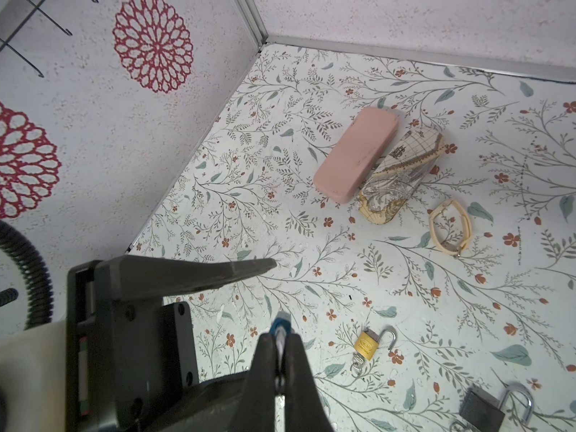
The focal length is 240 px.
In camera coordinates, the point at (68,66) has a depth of 421 millimeters.
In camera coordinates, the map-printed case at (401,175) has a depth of 354 millimeters.
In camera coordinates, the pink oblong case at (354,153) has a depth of 399 millimeters.
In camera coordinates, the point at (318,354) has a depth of 354 millimeters.
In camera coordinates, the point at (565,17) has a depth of 334 millimeters.
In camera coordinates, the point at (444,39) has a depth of 438 millimeters.
